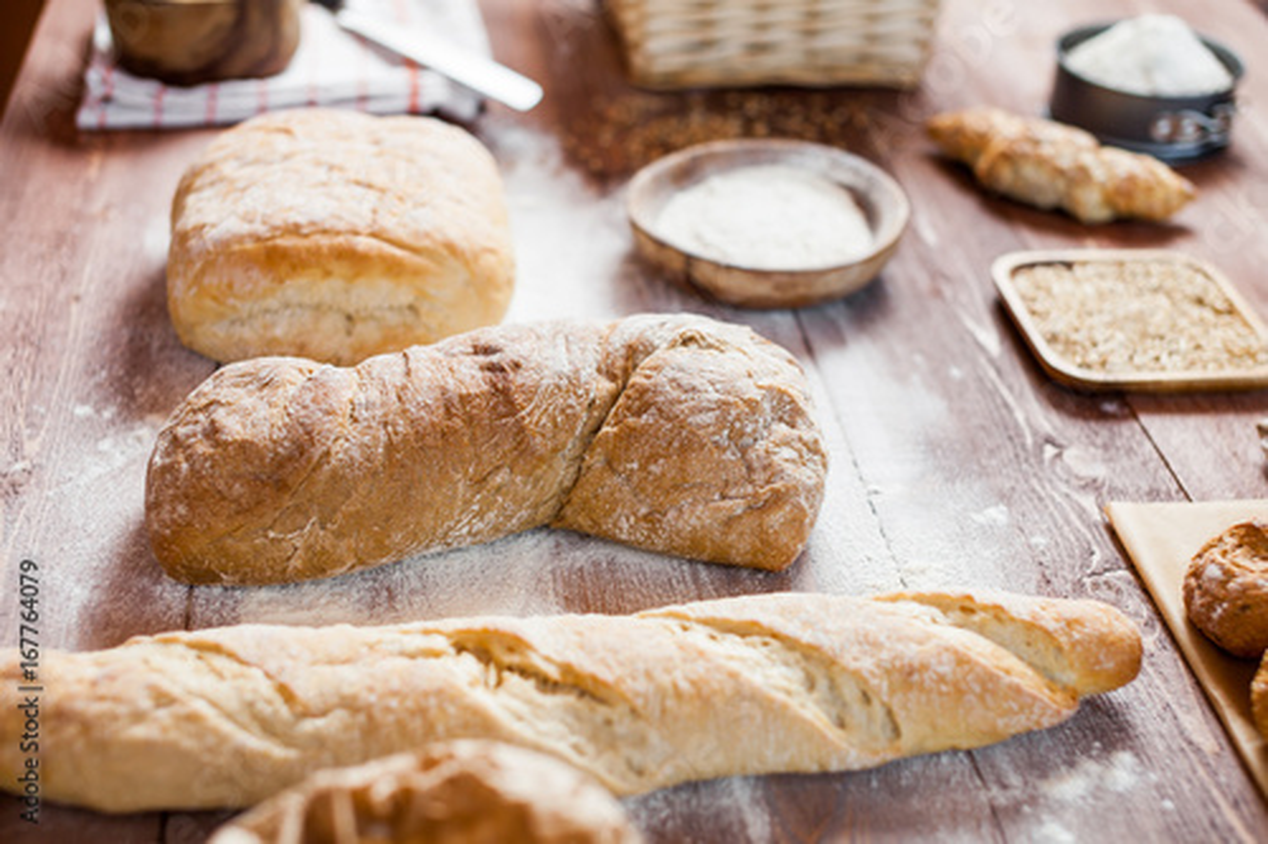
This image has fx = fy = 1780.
[INFO] the metal bowl with flour near (x=1145, y=112) width (real) (millimeters): 108
[INFO] the crusty bread loaf near (x=490, y=449) major axis length (millimeters): 293
[INFO] the flour in bowl near (x=767, y=219) depth (millimeters): 964
[INFO] depth of the crusty bread loaf near (x=490, y=449) (millimeters): 780
[INFO] Euclidean the metal bowl with flour near (x=1145, y=112)–the flour in bowl near (x=767, y=219) (millimeters): 255
[INFO] the flour in bowl near (x=767, y=219) overall length (millimeters): 114
